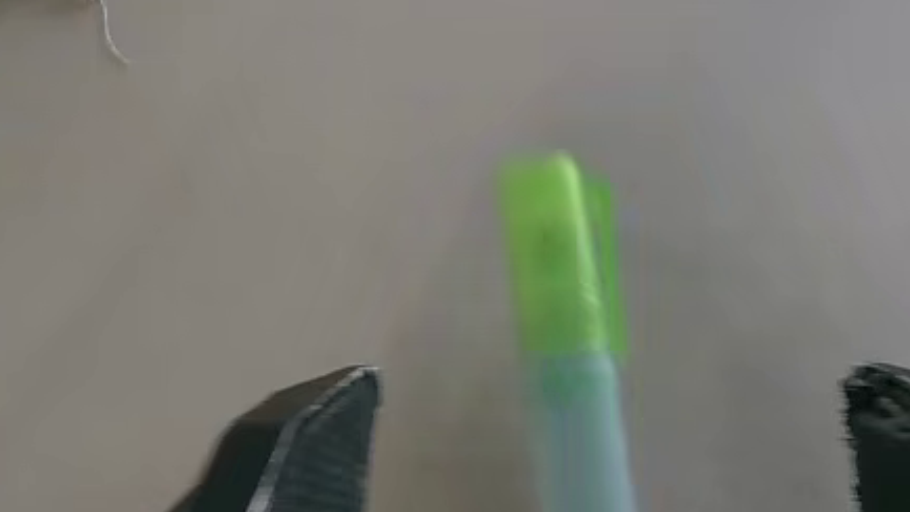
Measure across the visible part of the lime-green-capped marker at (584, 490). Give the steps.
Real span ≈ 1.2 cm
Edges: (539, 496), (631, 485)
Span in pixels = √((631 - 539)² + (496 - 485)²) = 93 px
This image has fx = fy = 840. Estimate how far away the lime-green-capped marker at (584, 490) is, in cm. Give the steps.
Depth = focal length · real span / span in pixels = 840 · 1.2 / 93 = 10.8 cm
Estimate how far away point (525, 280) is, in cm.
12.0
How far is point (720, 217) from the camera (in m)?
0.143
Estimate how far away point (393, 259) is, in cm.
14.6
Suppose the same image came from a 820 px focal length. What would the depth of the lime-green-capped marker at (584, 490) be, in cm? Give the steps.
Depth = focal length · real span / span in pixels = 820 · 1.2 / 93 = 10.6 cm
